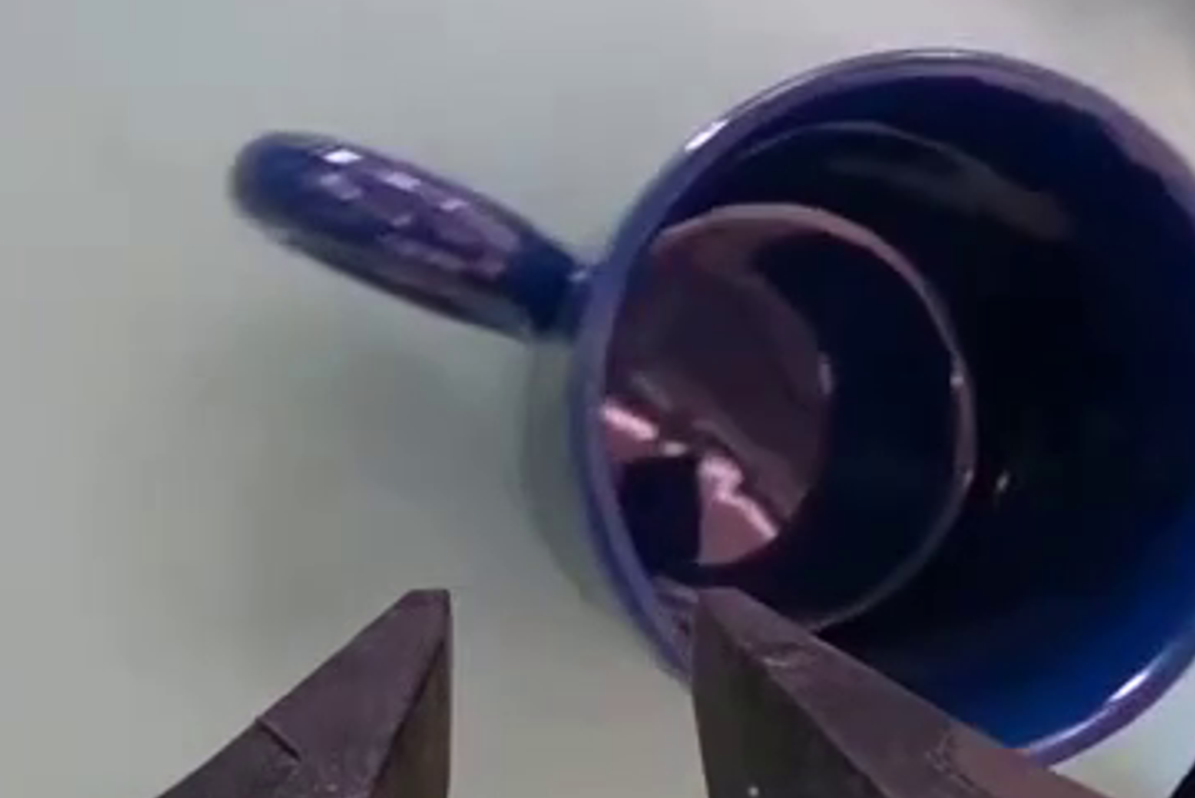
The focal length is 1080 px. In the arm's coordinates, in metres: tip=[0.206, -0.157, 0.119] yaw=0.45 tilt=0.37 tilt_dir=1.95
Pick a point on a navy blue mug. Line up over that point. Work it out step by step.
Navy blue mug: pixel (935, 372)
Spot straight below the gripper: (531, 565)
Offset right in the picture ≈ 0.078 m
Offset up in the picture ≈ 0.039 m
Picture right, in the arm's axes = (cos(yaw), sin(yaw)) = (cos(0.45), sin(0.45)) = (0.900, 0.435)
Picture up, in the arm's axes = (-sin(yaw), cos(yaw)) = (-0.435, 0.900)
Move = offset right × picture right + offset up × picture up = 0.078 × (0.900, 0.435) + 0.039 × (-0.435, 0.900) = (0.053, 0.069) m
Target = tip + move = (0.206, -0.157) + (0.053, 0.069) = (0.259, -0.088) m
Distance to move = √(0.053² + 0.069²) = 0.087 m
Lined up already (within 0.02 m)? 0.087 ≥ 0.02, so no
